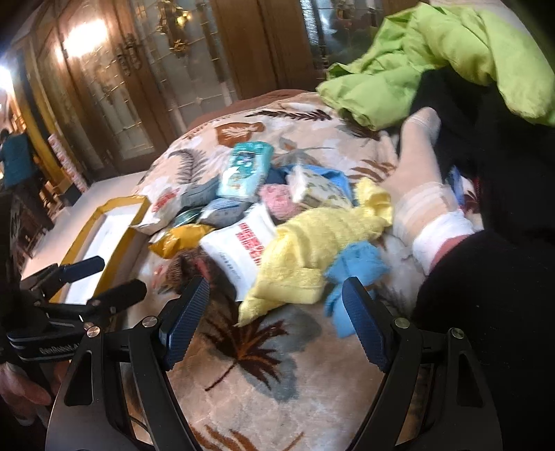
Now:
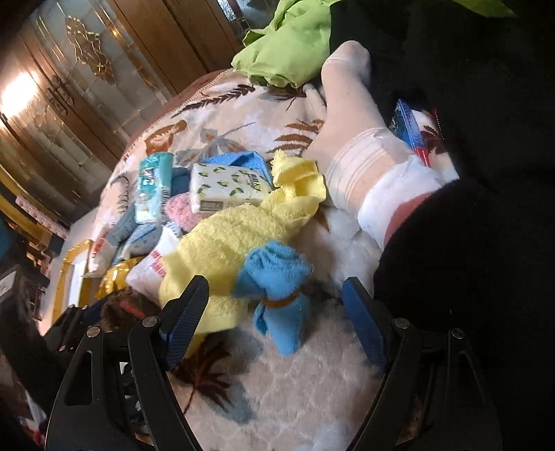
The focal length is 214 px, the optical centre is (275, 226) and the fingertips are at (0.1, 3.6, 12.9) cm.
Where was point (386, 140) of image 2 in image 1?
[446, 193]
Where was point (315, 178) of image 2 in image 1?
[386, 207]
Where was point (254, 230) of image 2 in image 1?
[351, 229]
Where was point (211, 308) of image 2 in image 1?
[302, 281]
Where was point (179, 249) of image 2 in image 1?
[298, 223]
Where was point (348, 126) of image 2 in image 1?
[418, 175]
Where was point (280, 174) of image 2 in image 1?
[371, 195]
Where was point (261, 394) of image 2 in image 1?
[309, 373]
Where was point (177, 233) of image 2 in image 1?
[269, 215]
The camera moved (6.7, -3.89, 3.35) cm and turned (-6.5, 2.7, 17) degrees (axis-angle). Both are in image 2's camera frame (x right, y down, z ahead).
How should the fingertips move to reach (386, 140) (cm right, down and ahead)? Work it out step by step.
In image 1: (446, 193)
Lens distortion: too large to triangulate
Depth by eye ≈ 15.0 cm
Right of the camera ≈ 9.3 cm
Down from the camera ≈ -7.1 cm
Offset = (right, down, depth) − fingertips = (9.3, -7.1, 15.0) − (0.1, 3.6, 12.9) = (9.2, -10.7, 2.1) cm
If I closed now, would that point be between the fingertips? no
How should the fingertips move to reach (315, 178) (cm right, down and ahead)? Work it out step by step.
In image 1: (386, 207)
Lens distortion: too large to triangulate
Depth by eye ≈ 18.8 cm
Right of the camera ≈ 3.6 cm
Down from the camera ≈ -4.4 cm
Offset = (right, down, depth) − fingertips = (3.6, -4.4, 18.8) − (0.1, 3.6, 12.9) = (3.5, -8.0, 5.9) cm
If I closed now, would that point be between the fingertips? no
